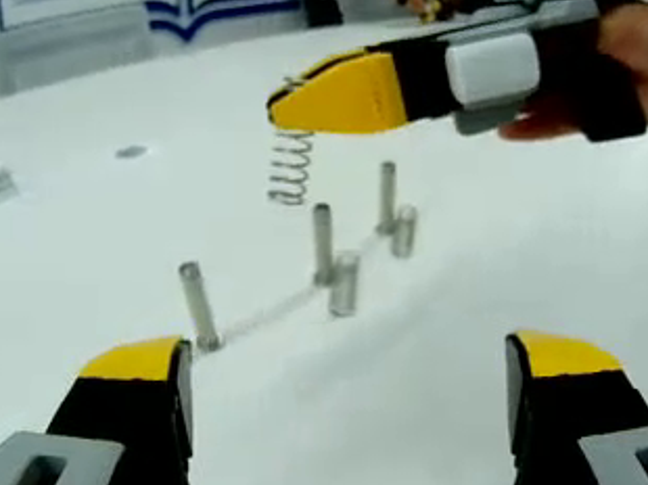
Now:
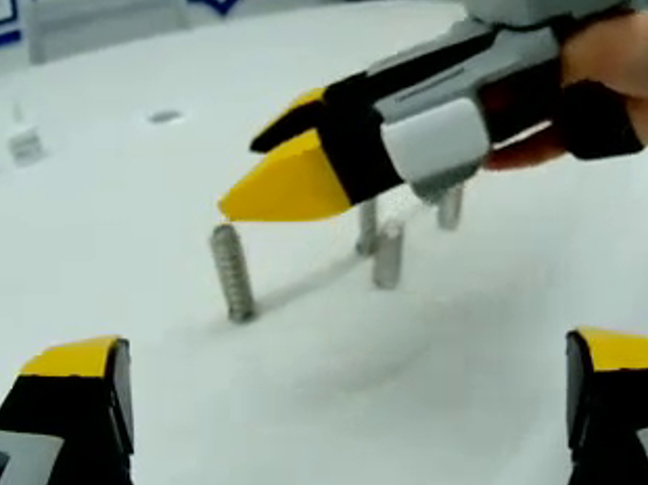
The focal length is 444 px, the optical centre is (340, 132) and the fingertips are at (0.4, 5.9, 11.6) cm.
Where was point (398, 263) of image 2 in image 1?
[353, 293]
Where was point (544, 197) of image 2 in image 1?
[496, 225]
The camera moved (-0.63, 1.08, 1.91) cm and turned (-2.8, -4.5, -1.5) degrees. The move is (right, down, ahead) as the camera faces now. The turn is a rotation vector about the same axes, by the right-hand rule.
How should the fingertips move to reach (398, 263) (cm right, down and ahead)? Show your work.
In image 1: (353, 293)
Lens distortion: too large to triangulate
Depth ≈ 25.6 cm
Right of the camera ≈ 3.5 cm
Down from the camera ≈ 7.9 cm
Offset = (right, down, depth) - fingertips = (3.5, 7.9, 25.6) - (0.4, 5.9, 11.6) = (3.1, 2.0, 14.0) cm
Between the fingers? no
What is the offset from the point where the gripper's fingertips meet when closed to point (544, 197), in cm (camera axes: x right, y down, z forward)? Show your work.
In image 1: (496, 225)
Lens distortion: too large to triangulate
Depth ≈ 32.2 cm
Right of the camera ≈ 16.1 cm
Down from the camera ≈ 5.2 cm
Offset = (right, down, depth) - fingertips = (16.1, 5.2, 32.2) - (0.4, 5.9, 11.6) = (15.7, -0.7, 20.6) cm
Between the fingers? no
